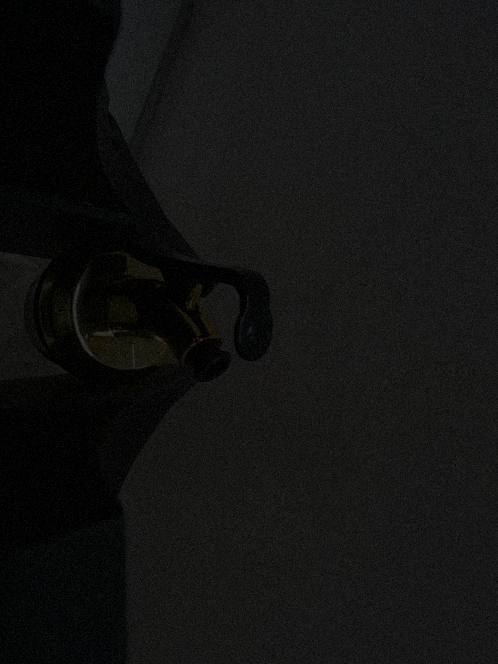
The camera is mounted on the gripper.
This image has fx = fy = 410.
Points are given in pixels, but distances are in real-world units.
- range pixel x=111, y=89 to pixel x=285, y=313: 0.57 m
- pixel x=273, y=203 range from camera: 0.44 m
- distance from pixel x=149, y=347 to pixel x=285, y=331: 0.25 m
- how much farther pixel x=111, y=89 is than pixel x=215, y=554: 0.37 m
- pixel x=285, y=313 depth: 0.37 m
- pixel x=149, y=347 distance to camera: 0.11 m
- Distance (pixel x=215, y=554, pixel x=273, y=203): 0.34 m
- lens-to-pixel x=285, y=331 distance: 0.36 m
